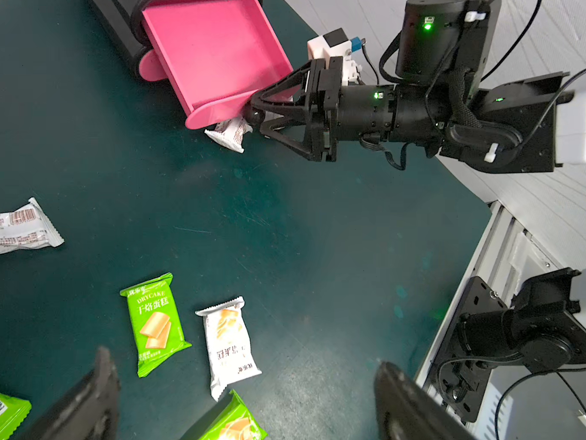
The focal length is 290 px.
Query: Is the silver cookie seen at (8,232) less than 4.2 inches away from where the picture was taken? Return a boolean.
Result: False
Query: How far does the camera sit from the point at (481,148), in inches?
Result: 11 inches.
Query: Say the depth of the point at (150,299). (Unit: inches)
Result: 11 inches.
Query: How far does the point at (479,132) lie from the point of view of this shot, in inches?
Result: 10 inches.
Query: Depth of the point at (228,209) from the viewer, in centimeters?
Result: 36 centimeters.
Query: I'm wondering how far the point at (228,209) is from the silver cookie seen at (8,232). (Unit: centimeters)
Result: 22 centimeters.
